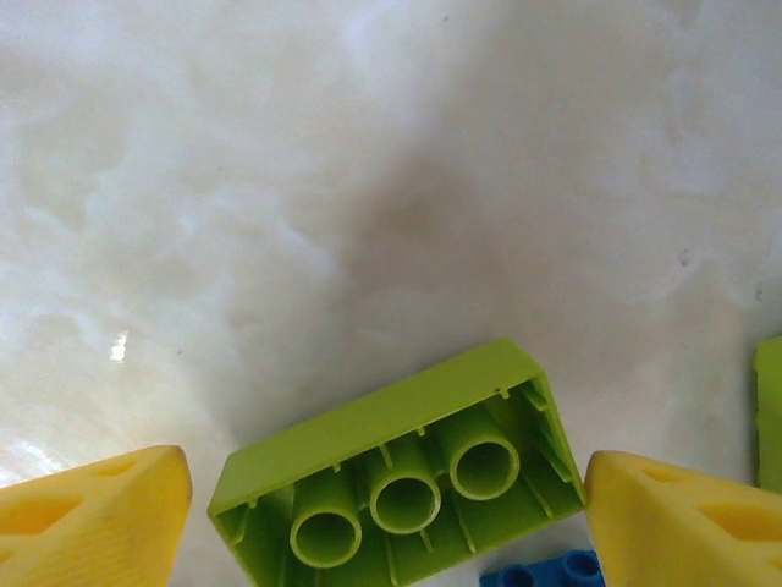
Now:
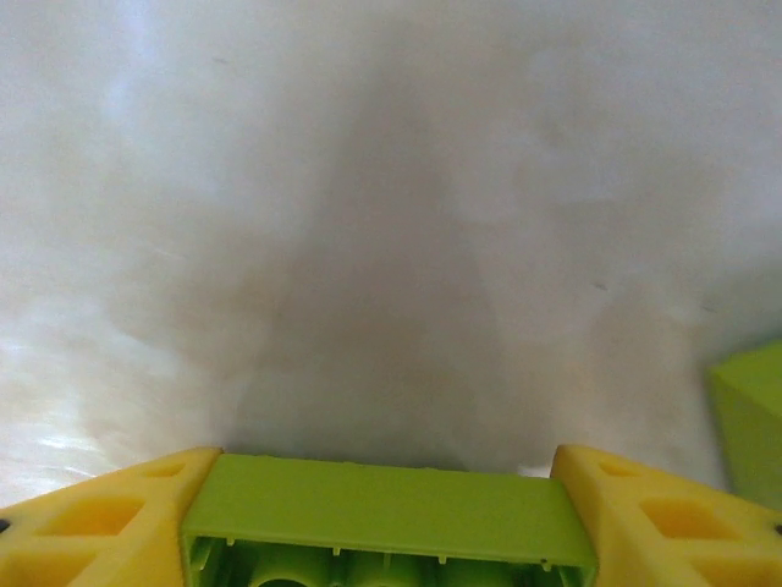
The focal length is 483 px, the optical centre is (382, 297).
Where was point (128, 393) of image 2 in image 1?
[281, 288]
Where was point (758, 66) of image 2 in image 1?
out of view
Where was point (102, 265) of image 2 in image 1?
[297, 165]
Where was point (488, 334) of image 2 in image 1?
[594, 287]
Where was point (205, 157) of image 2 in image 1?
[413, 91]
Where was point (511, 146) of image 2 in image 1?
[643, 136]
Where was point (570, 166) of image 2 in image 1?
[680, 161]
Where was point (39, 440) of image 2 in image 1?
[181, 322]
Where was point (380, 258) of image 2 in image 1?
[527, 206]
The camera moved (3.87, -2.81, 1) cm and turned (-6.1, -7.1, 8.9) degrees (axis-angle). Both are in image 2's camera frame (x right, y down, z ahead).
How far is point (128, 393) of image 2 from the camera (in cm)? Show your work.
Same point in image 1: (281, 288)
Lens distortion: small
Corrected for the turn = (281, 288) rotated by (6.1, 7.1, -8.9) degrees = (337, 248)
Disparity in x = 337 - 128 = 209 px
Pixels from centre = 337 - 382 = -45 px
Depth = (focal length * move right - pixels from centre * move ahead) / disparity = (483 * 3.87 - (-45) * 1) / 209 = (1869.21 - (-45)) / 209 = 1914.21 / 209 = 9.2 cm
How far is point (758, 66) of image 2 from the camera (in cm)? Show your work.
Same point in image 1: out of view, so can't triangulate
Estimated depth ≈ 7.5 cm
